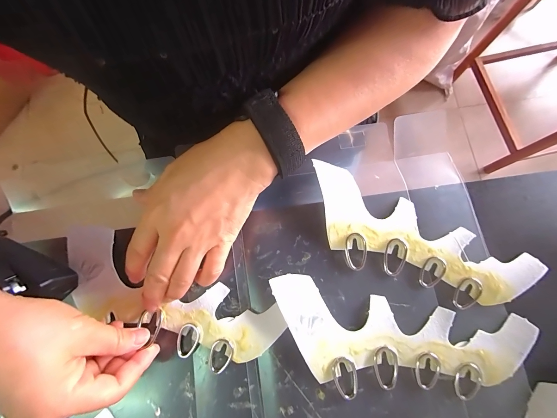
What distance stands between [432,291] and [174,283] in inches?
8.74

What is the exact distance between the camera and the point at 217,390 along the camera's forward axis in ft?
0.720

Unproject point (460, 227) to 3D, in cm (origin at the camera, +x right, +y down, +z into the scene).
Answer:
(16.9, 1.7, 24.2)

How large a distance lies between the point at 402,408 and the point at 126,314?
249 millimetres

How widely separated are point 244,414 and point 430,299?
0.615ft

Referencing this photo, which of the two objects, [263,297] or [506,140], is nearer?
[263,297]

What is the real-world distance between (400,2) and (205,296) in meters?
0.269

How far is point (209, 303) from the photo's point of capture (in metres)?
0.230

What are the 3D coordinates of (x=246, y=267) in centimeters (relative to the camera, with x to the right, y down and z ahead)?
(-2.9, 5.4, 23.9)

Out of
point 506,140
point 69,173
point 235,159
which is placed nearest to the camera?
point 235,159

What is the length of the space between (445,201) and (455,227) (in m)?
0.025

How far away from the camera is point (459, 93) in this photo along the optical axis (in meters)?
1.051

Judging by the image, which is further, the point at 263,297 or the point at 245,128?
the point at 263,297

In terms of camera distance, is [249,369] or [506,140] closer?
[249,369]

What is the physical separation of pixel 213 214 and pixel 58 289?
0.460 ft

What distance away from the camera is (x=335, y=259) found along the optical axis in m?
0.240

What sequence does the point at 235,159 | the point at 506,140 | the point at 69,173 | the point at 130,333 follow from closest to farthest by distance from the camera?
the point at 235,159, the point at 130,333, the point at 506,140, the point at 69,173

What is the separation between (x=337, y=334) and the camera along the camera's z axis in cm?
21.9

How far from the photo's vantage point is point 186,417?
8.52 inches

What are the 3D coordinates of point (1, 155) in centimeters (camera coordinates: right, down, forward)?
(-113.3, -21.9, 106.6)

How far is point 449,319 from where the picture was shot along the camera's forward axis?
22.4 cm

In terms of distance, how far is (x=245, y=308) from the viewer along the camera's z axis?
0.233m

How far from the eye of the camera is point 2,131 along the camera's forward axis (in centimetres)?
107.8
